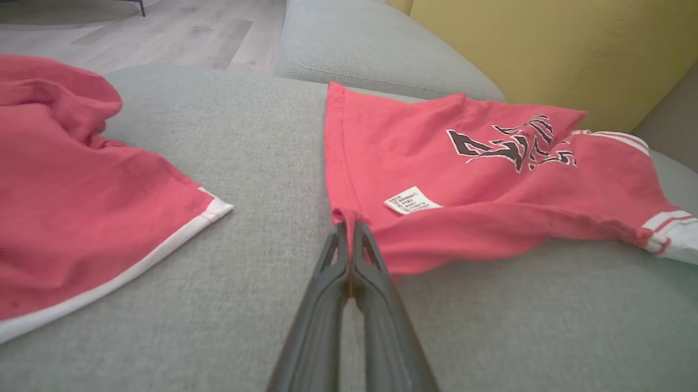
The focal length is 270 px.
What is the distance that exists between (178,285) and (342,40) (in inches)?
25.17

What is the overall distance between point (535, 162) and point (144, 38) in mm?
1846

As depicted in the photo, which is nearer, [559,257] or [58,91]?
[58,91]

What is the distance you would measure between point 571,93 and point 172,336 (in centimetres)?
79.8

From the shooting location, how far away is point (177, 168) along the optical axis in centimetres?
19.4

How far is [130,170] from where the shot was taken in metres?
0.15

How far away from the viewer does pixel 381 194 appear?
0.19 m

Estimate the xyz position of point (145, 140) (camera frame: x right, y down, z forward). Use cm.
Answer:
(-16.5, -5.4, 21.1)

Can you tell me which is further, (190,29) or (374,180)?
(190,29)

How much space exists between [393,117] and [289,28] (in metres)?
0.63

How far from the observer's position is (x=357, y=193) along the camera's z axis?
0.595 ft

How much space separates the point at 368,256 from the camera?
88mm

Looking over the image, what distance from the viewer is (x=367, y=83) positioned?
1.773 feet

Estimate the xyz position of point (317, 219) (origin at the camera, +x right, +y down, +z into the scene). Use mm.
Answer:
(-22, 8, 183)

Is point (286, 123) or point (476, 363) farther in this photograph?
point (286, 123)

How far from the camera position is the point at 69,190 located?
0.14 metres

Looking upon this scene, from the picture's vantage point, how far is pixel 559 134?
28.5 cm

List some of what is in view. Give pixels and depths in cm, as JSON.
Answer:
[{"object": "label", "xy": [411, 200], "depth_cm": 18.7}]
